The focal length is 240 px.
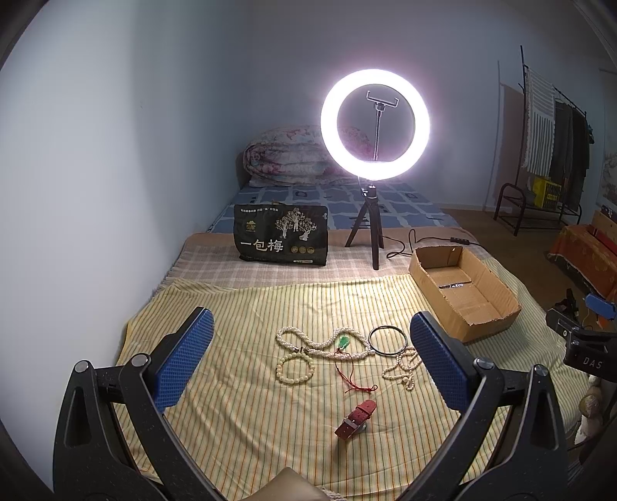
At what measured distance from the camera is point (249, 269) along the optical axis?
1.872ft

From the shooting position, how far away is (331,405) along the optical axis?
0.28m

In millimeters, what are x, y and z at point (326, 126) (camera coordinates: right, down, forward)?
(35, -244, 455)

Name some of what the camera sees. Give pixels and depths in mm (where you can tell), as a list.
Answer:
- long pearl necklace [309,342]
- striped yellow cloth [239,405]: 272 mm
- tripod [375,120]
- black printed bag [280,239]: 575 mm
- cream bead bracelet [295,369]
- green pendant [343,341]: 381 mm

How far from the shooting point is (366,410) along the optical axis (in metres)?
0.23

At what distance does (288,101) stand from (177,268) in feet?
4.45

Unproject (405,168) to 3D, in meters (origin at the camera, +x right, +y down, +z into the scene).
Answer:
(0.231, -0.179, 0.517)

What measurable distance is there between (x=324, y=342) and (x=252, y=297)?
0.18m

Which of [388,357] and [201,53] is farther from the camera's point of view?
[201,53]

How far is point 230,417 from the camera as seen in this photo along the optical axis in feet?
0.82

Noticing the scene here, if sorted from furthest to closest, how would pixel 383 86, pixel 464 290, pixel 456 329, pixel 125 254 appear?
pixel 464 290
pixel 383 86
pixel 125 254
pixel 456 329

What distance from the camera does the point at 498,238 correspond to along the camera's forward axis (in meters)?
1.40

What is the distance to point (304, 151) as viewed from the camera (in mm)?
1203

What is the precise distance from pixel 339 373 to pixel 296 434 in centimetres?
12.0

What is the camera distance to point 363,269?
56.4 centimetres

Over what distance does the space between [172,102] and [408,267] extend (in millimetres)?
795

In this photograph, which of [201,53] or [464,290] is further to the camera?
[201,53]

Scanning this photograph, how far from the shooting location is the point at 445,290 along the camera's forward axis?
47.3 centimetres
